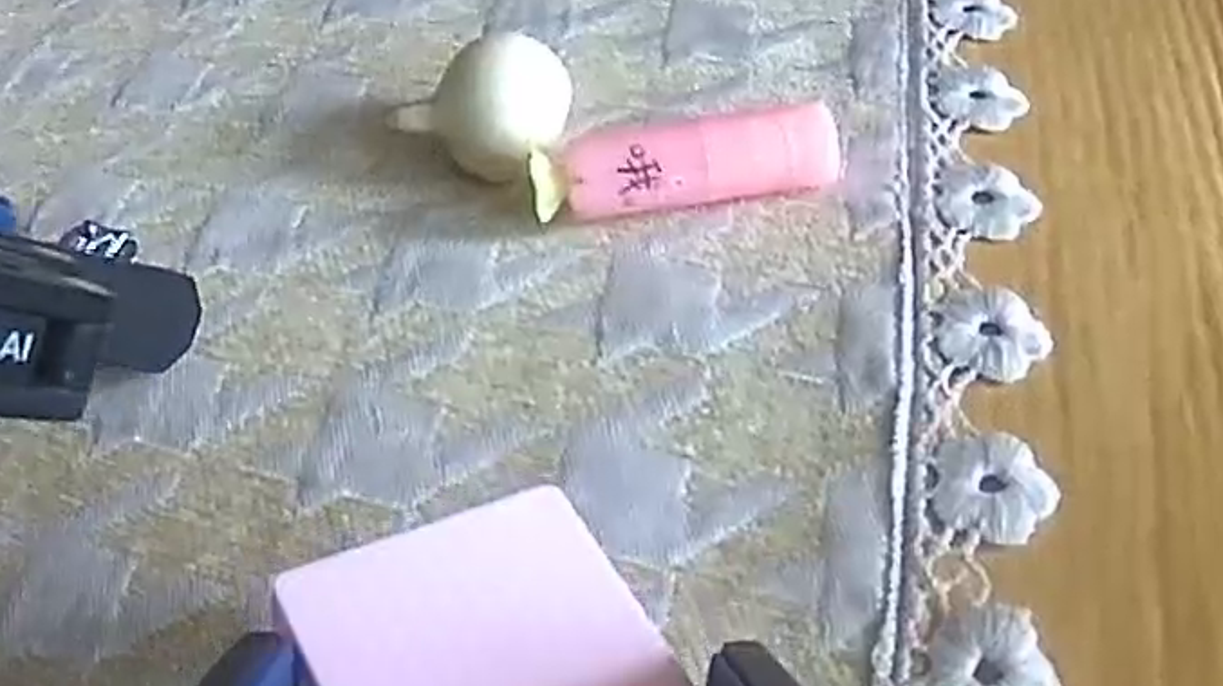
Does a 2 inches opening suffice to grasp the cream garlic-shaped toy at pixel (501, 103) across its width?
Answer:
yes
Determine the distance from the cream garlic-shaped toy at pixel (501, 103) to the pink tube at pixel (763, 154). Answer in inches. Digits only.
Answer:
2.0
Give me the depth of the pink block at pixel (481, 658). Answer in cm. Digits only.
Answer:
14.4
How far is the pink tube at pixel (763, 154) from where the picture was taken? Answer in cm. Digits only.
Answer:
24.9
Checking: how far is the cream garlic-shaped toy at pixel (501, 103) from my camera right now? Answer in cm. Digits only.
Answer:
26.0
